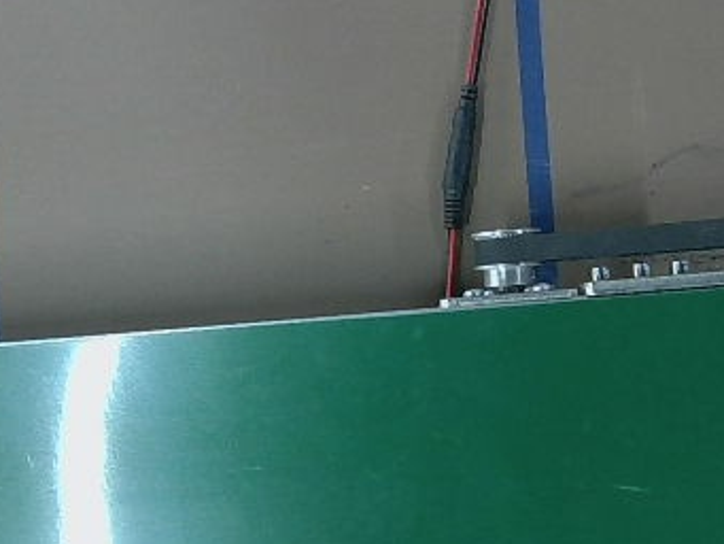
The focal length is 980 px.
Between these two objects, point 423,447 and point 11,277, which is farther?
point 11,277

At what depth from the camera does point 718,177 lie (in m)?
0.400

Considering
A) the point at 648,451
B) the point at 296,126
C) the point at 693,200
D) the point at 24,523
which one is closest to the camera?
the point at 648,451

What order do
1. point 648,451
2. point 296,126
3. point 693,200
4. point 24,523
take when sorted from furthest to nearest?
point 296,126 → point 693,200 → point 24,523 → point 648,451

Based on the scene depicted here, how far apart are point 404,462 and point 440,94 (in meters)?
0.158

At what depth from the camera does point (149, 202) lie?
1.431ft

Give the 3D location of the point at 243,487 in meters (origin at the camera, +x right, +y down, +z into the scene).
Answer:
(-0.044, 0.080, 0.365)

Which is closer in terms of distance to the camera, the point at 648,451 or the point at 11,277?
the point at 648,451

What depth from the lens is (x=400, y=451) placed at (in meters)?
0.356

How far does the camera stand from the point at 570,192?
409mm

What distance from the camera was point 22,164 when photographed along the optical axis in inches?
17.52

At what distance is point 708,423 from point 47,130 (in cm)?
30.0

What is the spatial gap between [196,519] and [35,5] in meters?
0.232

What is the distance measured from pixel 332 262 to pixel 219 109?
8.1 cm

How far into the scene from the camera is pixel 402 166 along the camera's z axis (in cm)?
42.0

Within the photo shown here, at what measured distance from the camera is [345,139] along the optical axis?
424 millimetres

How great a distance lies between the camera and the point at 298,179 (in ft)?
1.399

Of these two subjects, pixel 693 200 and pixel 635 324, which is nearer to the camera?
pixel 635 324

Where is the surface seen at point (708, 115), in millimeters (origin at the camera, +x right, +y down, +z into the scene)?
(144, -65, 401)

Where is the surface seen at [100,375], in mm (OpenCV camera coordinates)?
(-96, 38, 374)

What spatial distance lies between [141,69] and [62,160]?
0.052 metres

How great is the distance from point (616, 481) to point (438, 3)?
0.211m

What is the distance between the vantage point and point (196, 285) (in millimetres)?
432
